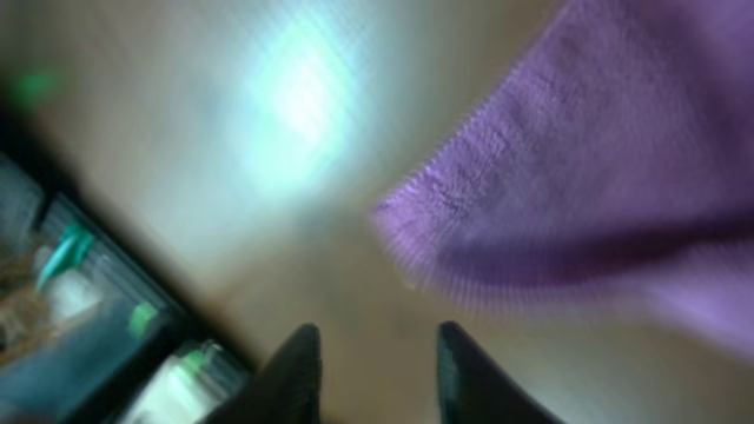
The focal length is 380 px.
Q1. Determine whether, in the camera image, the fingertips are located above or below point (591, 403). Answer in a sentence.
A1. The fingertips appear above point (591, 403) in the camera image.

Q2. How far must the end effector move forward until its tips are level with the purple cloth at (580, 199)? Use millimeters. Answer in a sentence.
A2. Along the tool axis, the purple cloth at (580, 199) sits beyond the tool tip by 100 millimeters.

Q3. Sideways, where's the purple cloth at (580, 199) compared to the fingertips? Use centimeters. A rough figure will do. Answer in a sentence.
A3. The lateral offset of the purple cloth at (580, 199) from the gripper fingertips is 10 centimeters right.

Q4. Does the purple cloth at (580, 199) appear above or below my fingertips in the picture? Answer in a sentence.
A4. In the picture, the purple cloth at (580, 199) is above the fingertips.

